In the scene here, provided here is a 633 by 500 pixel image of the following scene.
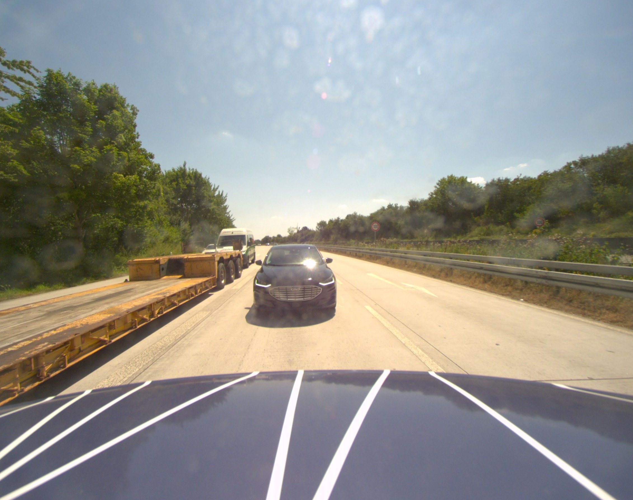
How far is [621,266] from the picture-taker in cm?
601

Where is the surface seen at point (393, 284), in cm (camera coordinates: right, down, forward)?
(278, 124, 953)

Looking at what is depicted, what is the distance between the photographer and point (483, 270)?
8.10 m

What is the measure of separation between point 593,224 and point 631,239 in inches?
166

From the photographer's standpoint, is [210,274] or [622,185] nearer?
[210,274]

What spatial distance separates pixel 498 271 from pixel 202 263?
8.68 meters

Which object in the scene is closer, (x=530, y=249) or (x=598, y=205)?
(x=530, y=249)

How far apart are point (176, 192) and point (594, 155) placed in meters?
44.0

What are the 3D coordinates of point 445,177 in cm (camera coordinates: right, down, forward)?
(1955, -1109, 3993)

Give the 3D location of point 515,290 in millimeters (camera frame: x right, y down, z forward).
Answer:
(5349, 1087, 7271)

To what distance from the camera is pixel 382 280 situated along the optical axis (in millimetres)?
10320

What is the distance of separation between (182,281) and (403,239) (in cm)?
4169

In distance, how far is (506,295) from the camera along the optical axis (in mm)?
7049

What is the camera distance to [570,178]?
23.2 meters

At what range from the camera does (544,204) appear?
24.0 m

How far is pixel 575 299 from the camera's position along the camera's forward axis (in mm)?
6141

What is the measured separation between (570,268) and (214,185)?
142 feet

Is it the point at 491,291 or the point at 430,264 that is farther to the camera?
the point at 430,264

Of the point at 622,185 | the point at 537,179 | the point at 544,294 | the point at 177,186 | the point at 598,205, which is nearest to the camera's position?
the point at 544,294

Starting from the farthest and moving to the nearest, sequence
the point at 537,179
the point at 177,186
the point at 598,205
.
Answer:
1. the point at 177,186
2. the point at 537,179
3. the point at 598,205

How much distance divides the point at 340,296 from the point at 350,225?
6694 cm

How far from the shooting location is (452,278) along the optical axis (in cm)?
972

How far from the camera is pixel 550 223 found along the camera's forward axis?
938 inches
